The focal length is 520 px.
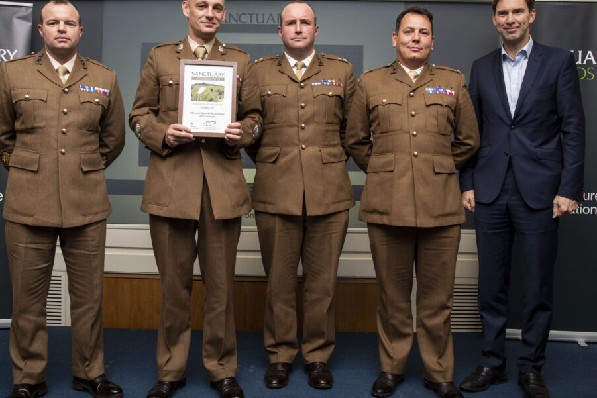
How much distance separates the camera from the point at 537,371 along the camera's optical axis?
8.54ft

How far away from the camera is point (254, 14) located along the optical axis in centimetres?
357

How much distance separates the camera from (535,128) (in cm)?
254

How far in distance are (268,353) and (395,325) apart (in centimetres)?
68

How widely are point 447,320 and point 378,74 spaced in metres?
1.25

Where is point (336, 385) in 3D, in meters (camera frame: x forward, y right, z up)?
(2.65, 0.19, -0.94)

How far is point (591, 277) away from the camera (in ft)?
11.3

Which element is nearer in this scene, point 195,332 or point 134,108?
point 134,108

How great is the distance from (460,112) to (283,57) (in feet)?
3.04

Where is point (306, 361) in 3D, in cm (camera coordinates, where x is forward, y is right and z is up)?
(273, 4, -85)

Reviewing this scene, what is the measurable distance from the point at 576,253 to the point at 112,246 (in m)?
3.10

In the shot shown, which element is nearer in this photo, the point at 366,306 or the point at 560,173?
the point at 560,173

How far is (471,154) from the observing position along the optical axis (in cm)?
258

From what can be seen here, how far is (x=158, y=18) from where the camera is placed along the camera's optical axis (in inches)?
142

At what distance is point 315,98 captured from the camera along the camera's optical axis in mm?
2591

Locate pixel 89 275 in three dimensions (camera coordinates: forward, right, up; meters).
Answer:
(2.44, -0.98, -0.36)

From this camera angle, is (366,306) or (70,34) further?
(366,306)

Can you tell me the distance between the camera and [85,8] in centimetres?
360

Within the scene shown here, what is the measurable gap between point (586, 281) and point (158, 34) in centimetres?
332

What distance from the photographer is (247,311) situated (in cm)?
357

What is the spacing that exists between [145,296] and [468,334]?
7.30 feet
